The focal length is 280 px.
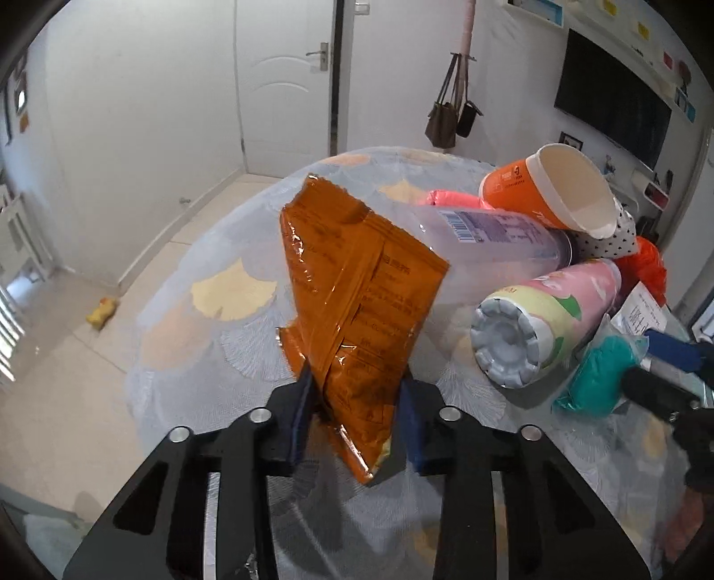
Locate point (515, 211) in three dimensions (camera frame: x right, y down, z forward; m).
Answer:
(0.114, -0.060, 0.167)

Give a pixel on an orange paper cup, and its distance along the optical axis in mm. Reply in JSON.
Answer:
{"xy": [549, 192], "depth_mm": 129}

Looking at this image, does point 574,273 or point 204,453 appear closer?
point 204,453

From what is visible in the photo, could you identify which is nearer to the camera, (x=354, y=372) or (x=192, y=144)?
(x=354, y=372)

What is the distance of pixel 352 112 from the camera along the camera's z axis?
1482mm

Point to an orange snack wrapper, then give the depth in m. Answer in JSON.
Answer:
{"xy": [357, 286], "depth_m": 0.094}

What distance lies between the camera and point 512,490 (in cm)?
5.2

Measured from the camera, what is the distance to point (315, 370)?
9.7 centimetres

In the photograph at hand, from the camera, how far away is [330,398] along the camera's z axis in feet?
0.309

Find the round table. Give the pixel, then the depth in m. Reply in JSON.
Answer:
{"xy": [214, 339], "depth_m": 0.135}

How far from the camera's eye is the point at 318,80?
4.152ft

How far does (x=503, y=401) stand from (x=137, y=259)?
5.588ft

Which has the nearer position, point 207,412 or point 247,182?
point 207,412

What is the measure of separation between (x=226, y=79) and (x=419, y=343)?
2124mm

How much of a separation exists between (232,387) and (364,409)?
6.9 cm

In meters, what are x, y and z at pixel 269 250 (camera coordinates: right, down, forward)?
(-0.061, -0.032, 0.185)

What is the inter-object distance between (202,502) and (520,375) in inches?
5.35

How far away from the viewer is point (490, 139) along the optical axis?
1.391 metres

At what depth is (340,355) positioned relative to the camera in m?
0.093

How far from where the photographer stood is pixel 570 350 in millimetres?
105

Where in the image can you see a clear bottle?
(491, 237)
